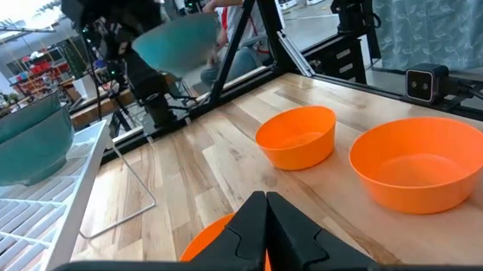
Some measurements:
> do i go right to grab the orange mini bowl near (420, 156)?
Yes
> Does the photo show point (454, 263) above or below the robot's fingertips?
Point (454, 263) appears below the robot's fingertips in the photo.
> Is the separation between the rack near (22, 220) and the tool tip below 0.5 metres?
Yes
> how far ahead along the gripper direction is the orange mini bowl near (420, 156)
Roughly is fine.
21 centimetres from the fingertips.
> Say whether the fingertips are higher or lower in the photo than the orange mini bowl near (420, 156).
The fingertips are lower in the photo.
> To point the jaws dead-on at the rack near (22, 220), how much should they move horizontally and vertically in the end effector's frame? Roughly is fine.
It's 20 centimetres left and 8 centimetres down.
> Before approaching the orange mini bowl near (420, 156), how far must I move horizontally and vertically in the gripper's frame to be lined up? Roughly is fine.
You'd move 20 centimetres right and 5 centimetres down.
